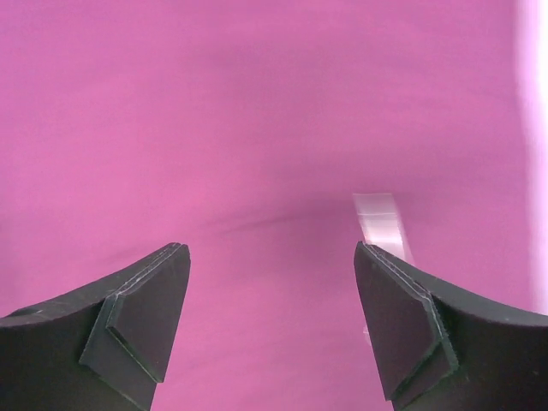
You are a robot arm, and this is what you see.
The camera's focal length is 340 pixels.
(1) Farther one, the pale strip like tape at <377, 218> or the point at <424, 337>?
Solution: The pale strip like tape at <377, 218>
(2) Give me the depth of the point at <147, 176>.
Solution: Approx. 11.8 in
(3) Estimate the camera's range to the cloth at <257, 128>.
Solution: Approx. 12.3 in
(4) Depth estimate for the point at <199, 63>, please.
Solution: Approx. 11.8 in
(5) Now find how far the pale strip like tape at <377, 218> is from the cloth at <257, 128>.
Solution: Approx. 5.8 in
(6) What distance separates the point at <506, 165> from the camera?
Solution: Approx. 14.0 in
